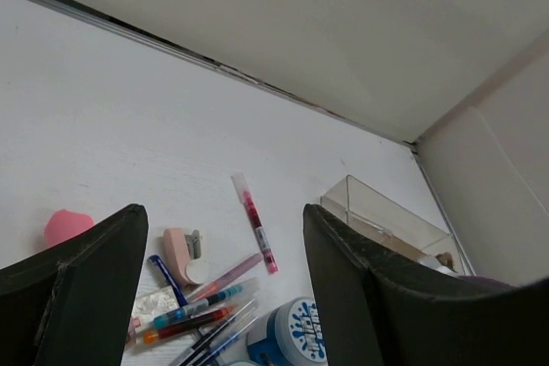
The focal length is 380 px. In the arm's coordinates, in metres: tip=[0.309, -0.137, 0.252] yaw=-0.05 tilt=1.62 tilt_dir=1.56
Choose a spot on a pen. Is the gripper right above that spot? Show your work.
Pen: pixel (250, 286)
Where the gripper would land: (79, 364)
Gap right in the picture ≈ 0.157 m
Gap up in the picture ≈ 0.103 m
Picture right, in the arm's axes = (cos(yaw), sin(yaw)) = (cos(-0.05), sin(-0.05)) = (0.999, -0.050)
Picture up, in the arm's axes = (-sin(yaw), cos(yaw)) = (0.050, 0.999)
Move = gap right × picture right + gap up × picture up = 0.157 × (0.999, -0.050) + 0.103 × (0.050, 0.999) = (0.162, 0.095) m
New position = tip + move = (0.309, -0.137) + (0.162, 0.095) = (0.471, -0.042) m
Length of the move = √(0.162² + 0.095²) = 0.188 m
Lined up (within 0.02 m)? 0.188 ≥ 0.02, so no
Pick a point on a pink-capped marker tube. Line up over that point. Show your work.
Pink-capped marker tube: pixel (239, 179)
Where the gripper would land: (79, 364)
Gap right in the picture ≈ 0.144 m
Gap up in the picture ≈ 0.256 m
Picture right, in the arm's axes = (cos(yaw), sin(yaw)) = (cos(-0.05), sin(-0.05)) = (0.999, -0.050)
Picture up, in the arm's axes = (-sin(yaw), cos(yaw)) = (0.050, 0.999)
Move = gap right × picture right + gap up × picture up = 0.144 × (0.999, -0.050) + 0.256 × (0.050, 0.999) = (0.157, 0.249) m
New position = tip + move = (0.309, -0.137) + (0.157, 0.249) = (0.466, 0.112) m
Length of the move = √(0.157² + 0.249²) = 0.294 m
Lined up before moving (within 0.02 m)? 0.294 ≥ 0.02, so no
